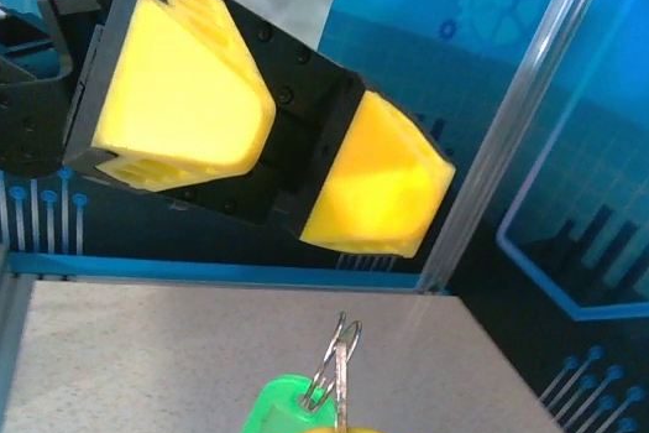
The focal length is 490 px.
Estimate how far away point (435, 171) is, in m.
0.141
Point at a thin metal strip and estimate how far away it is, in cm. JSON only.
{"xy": [571, 0], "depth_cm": 70.6}
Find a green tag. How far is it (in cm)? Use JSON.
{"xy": [277, 418], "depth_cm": 11.1}
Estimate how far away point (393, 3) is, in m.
0.649
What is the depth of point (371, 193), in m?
0.153
